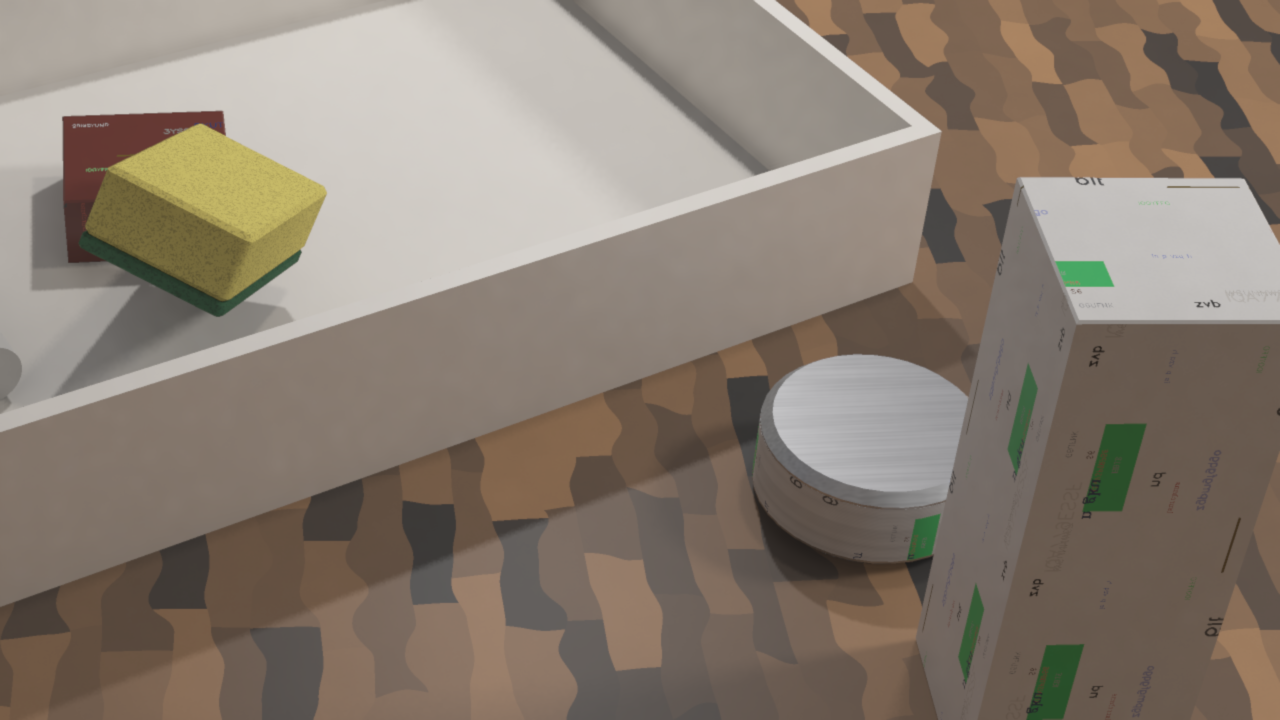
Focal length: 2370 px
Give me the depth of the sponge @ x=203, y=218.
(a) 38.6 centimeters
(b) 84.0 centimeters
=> b
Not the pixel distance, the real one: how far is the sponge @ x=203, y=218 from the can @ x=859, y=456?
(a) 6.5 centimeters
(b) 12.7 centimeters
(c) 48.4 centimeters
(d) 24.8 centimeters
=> d
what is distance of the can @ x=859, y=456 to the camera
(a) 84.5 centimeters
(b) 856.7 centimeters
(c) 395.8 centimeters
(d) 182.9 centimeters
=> a
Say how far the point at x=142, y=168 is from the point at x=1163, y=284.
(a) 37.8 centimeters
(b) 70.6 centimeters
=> a
